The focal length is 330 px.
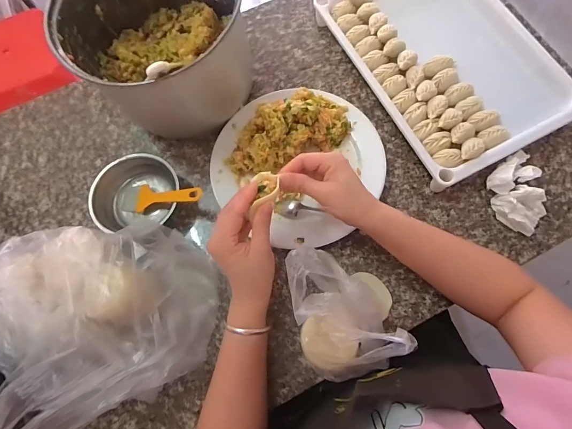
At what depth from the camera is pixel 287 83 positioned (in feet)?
1.81

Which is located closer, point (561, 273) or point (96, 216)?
point (96, 216)

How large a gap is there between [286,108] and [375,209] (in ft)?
0.64

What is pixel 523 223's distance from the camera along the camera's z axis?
0.41m

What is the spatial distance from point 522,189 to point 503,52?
0.25 m

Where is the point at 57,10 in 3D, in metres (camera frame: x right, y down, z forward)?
(-0.275, -0.249, 0.430)

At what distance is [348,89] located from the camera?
0.54 m

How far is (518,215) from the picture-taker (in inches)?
16.49

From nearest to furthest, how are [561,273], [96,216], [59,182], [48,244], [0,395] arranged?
1. [0,395]
2. [48,244]
3. [96,216]
4. [59,182]
5. [561,273]

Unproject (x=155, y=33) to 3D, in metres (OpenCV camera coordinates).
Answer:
(-0.203, -0.284, 0.541)

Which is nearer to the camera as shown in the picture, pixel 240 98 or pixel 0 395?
pixel 0 395

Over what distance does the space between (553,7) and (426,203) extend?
5.447 ft

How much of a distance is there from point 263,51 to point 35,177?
1.350 feet

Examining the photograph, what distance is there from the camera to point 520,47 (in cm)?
48.3

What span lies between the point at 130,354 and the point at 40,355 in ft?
0.28

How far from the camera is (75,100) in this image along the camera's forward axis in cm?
57.8

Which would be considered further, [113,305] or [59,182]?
[59,182]

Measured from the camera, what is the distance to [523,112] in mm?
504

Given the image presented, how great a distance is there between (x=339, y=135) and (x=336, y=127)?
0.044ft

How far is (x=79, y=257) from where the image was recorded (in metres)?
0.41

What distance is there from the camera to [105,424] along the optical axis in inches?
17.05

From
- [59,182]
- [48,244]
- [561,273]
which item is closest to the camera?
[48,244]

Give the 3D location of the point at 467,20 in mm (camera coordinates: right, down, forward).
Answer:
(314, -333, 542)
